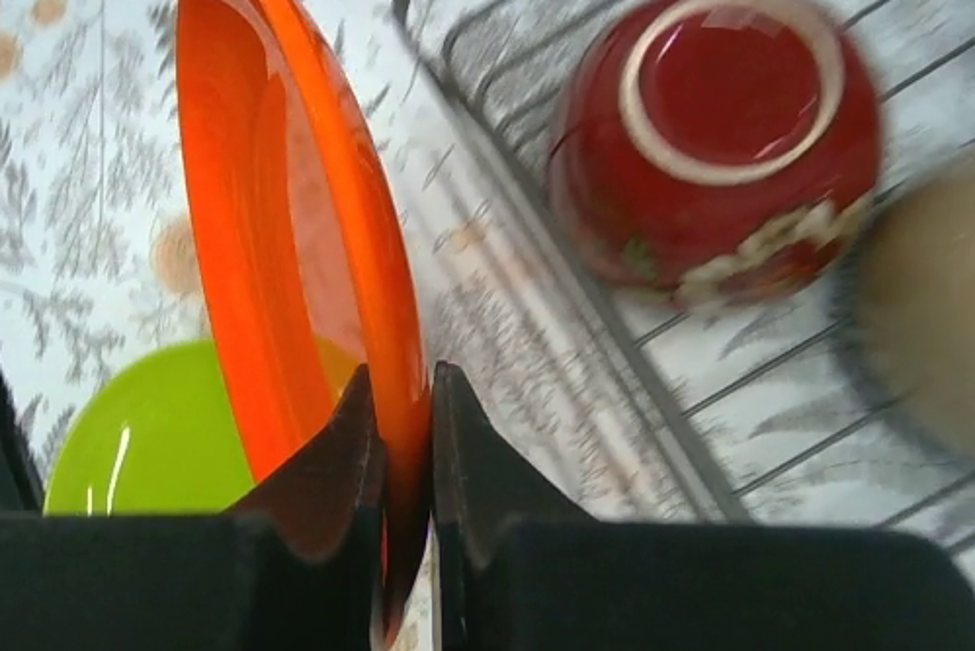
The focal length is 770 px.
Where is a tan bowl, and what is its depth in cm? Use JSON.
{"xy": [952, 266], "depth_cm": 21.3}
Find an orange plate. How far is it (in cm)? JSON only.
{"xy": [270, 149], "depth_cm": 21.3}
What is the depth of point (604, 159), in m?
0.231
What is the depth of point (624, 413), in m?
0.294
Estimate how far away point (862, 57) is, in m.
0.221
